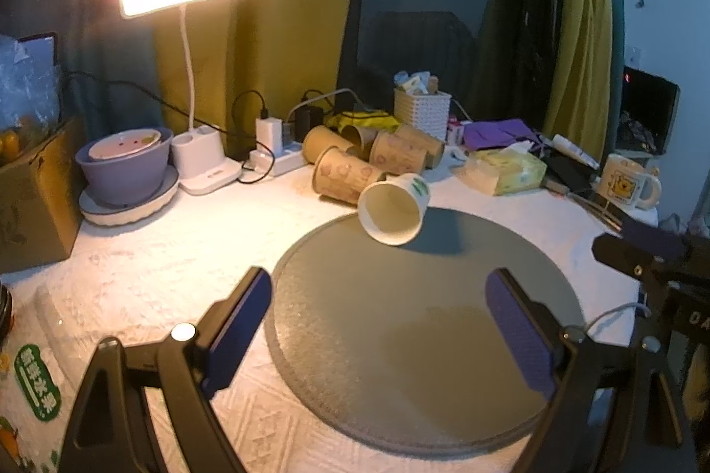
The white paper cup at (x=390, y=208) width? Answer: ~8 cm.
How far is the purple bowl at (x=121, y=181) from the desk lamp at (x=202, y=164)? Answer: ~15 cm.
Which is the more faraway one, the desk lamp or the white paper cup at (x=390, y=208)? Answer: The desk lamp.
